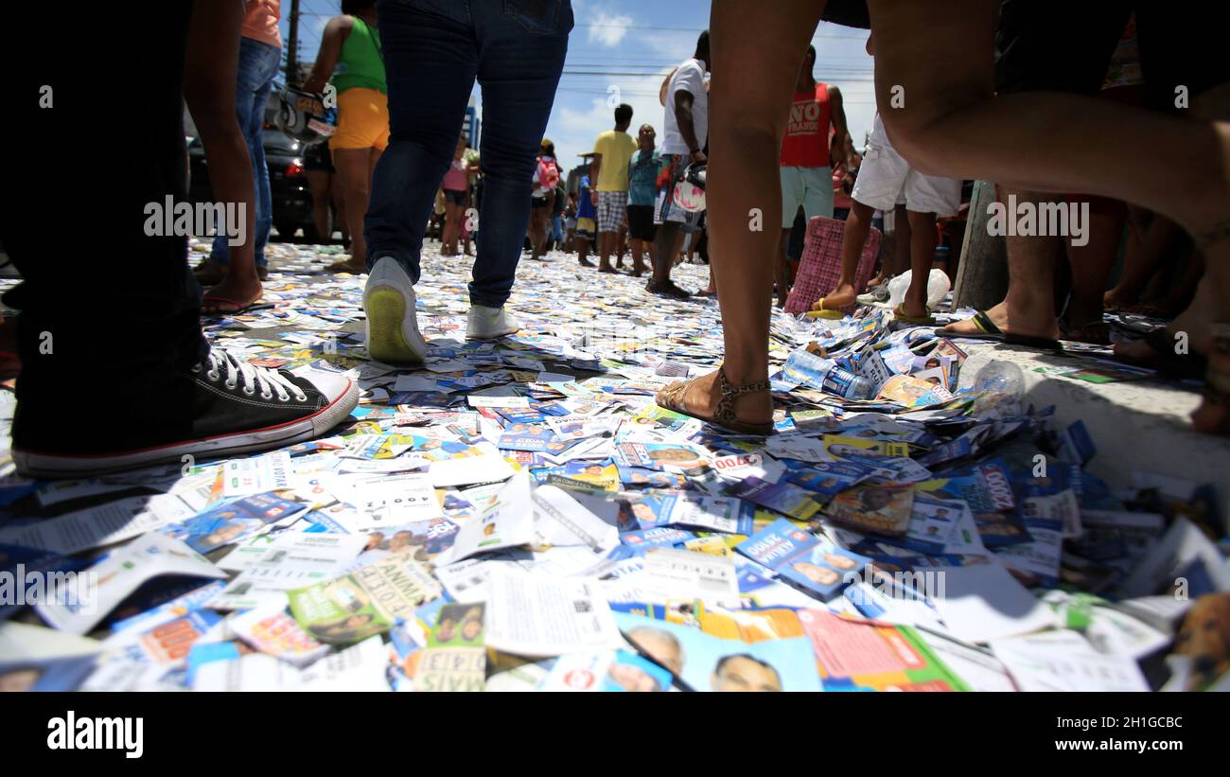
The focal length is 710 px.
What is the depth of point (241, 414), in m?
0.85
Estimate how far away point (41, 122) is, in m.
0.68
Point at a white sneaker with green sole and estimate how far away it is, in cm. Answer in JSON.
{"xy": [393, 315], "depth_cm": 123.4}
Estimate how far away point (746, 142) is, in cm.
96.3
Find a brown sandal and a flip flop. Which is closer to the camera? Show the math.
Brown sandal: pixel (722, 407), depth ≈ 103.8 cm
Flip flop: pixel (1001, 334), depth ≈ 137.8 cm
Comparison: 103.8 < 137.8
Answer: brown sandal
